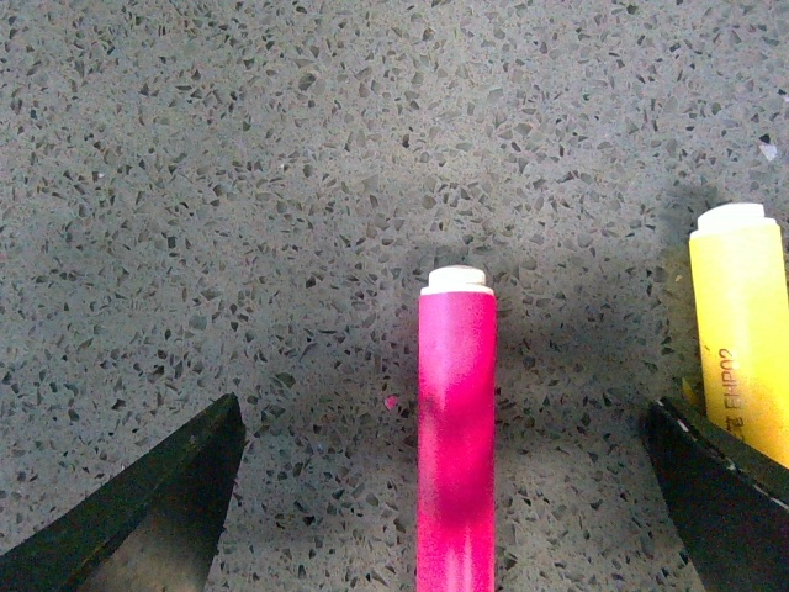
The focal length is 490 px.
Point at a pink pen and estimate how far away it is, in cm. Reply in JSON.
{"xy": [456, 492], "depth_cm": 9.2}
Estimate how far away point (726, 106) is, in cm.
10.7
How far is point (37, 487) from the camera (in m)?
0.111
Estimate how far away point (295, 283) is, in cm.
11.1
